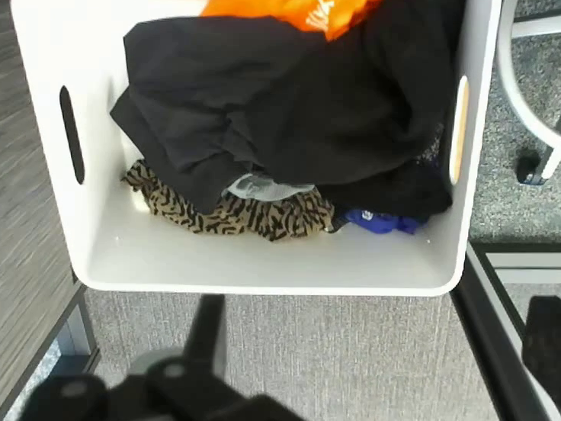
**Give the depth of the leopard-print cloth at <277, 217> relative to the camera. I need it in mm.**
622 mm.

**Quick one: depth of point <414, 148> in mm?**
I'd say 537 mm.

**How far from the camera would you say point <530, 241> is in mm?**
1498 mm.

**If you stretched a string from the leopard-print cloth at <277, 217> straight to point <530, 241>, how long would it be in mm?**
About 1104 mm, straight-line.

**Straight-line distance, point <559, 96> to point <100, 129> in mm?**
About 1077 mm.

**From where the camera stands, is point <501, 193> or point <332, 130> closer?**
Should be point <332, 130>.

